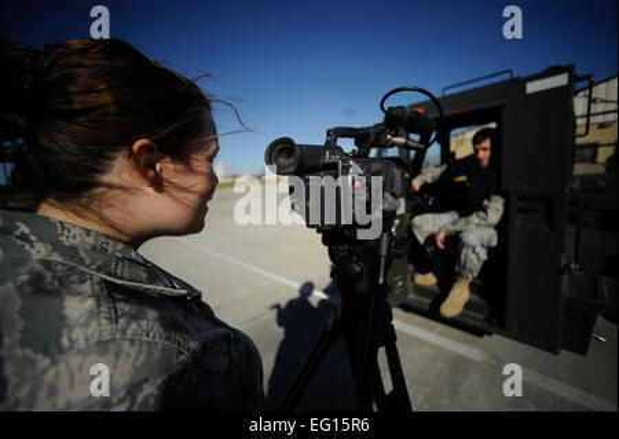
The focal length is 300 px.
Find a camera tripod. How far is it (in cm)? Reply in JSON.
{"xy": [361, 324], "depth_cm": 95.2}
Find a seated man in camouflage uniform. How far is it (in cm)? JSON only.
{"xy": [464, 218], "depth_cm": 175.4}
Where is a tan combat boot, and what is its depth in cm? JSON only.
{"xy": [455, 299], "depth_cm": 168.3}
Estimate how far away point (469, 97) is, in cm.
153.5
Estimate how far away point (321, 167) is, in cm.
78.6
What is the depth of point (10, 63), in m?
0.631
